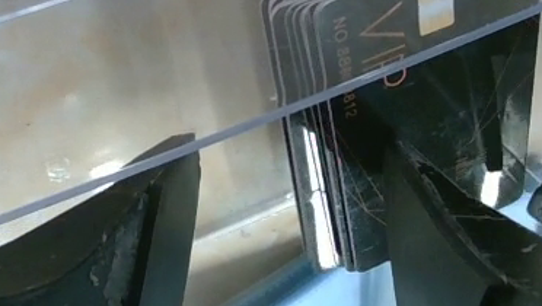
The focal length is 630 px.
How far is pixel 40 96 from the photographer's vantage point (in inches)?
5.94

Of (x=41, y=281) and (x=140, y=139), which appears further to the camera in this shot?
(x=140, y=139)

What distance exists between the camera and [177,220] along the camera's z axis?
4.85 inches

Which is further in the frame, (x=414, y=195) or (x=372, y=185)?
(x=372, y=185)

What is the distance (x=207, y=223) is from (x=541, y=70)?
12.4 centimetres

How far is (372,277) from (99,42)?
5.25 inches

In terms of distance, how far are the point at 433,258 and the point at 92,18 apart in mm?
93

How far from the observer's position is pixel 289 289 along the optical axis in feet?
0.688

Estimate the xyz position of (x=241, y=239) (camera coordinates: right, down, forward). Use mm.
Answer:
(-10, 27, 210)

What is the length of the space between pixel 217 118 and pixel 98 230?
0.086m

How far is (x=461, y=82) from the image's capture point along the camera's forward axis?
14.3cm

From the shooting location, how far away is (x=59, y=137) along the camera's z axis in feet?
0.524

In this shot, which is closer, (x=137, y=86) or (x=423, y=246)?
(x=423, y=246)

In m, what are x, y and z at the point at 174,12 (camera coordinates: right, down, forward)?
(-0.023, -0.034, 0.149)

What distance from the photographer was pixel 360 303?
235 millimetres

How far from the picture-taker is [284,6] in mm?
127

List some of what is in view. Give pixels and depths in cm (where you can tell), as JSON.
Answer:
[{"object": "clear box", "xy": [21, 61]}, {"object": "credit cards", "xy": [417, 34], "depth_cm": 12.9}]

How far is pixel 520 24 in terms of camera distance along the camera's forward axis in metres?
0.139
